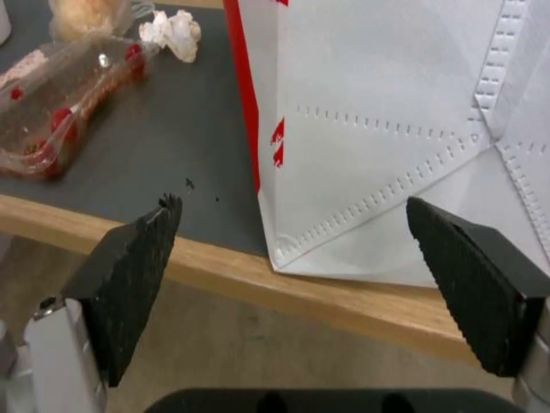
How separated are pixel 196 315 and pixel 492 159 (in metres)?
0.99

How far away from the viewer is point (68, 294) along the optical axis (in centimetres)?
7.6

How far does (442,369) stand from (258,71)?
102.2 cm

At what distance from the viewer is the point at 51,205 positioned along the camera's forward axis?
25.4 cm

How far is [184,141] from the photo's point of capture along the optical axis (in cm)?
30.3

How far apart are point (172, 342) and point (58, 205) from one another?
2.560 ft

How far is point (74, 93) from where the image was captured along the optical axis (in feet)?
1.10

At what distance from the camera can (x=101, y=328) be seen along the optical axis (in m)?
0.08

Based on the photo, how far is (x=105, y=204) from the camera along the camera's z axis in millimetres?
255

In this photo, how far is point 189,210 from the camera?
0.25 metres

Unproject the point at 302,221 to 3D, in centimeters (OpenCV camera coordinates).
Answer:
(1.6, 0.6, 18.2)

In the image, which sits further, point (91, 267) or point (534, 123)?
point (534, 123)

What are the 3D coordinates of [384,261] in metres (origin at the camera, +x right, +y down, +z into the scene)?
(0.068, 0.025, 0.178)

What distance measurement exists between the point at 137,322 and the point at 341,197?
0.12m

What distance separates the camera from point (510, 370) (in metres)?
0.08

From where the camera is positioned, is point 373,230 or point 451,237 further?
point 373,230

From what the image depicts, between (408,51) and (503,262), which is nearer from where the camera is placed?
(503,262)

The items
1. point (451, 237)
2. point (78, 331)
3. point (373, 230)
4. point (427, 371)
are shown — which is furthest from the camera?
point (427, 371)

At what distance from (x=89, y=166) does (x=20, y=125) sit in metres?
0.09

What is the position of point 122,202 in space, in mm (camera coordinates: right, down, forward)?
(-142, -5, 256)

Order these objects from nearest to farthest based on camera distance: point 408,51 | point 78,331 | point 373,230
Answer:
point 78,331, point 408,51, point 373,230

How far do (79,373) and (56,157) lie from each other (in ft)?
0.82

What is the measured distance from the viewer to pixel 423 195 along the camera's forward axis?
0.493 feet
